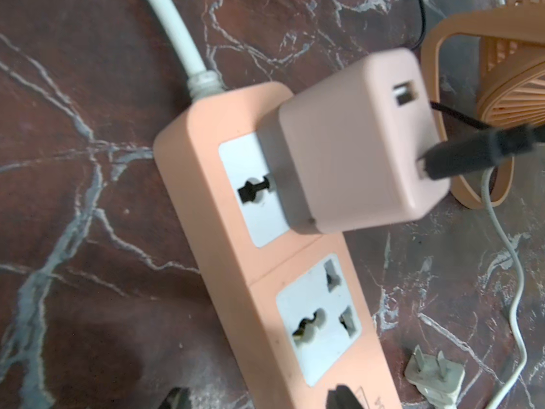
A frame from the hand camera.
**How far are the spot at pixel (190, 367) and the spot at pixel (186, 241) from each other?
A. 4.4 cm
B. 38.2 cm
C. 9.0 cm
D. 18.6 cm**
A.

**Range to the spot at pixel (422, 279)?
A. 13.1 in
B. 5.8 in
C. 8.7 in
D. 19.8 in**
C.

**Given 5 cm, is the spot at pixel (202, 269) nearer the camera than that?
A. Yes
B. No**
B.

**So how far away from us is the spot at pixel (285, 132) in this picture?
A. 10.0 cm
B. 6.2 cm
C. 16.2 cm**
A.

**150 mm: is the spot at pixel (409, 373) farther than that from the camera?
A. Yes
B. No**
A.

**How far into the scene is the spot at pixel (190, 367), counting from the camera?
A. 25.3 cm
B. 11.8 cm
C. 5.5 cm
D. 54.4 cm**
B.

